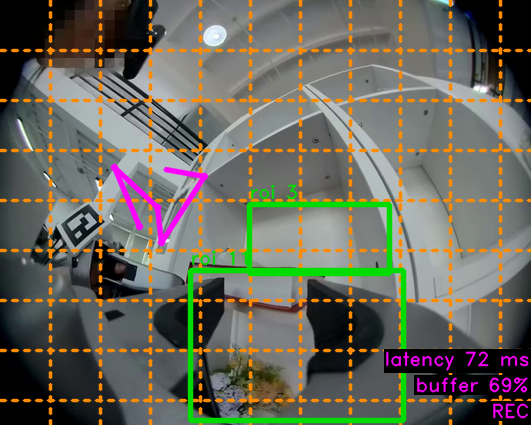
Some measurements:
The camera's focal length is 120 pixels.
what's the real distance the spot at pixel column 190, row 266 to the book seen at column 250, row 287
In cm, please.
about 11.4 centimetres
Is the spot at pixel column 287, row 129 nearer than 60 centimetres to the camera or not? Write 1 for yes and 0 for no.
1
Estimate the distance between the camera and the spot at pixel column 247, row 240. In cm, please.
about 48.8 centimetres
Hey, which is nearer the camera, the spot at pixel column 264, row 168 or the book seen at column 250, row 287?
the book seen at column 250, row 287
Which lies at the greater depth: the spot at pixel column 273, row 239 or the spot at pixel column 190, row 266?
the spot at pixel column 273, row 239
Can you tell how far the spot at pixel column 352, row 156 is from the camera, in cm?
about 12.5 centimetres
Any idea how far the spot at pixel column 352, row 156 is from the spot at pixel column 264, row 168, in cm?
about 24.5 centimetres
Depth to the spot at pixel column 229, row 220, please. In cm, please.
about 44.8 centimetres
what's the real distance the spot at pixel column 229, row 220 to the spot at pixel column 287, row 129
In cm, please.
about 34.4 centimetres
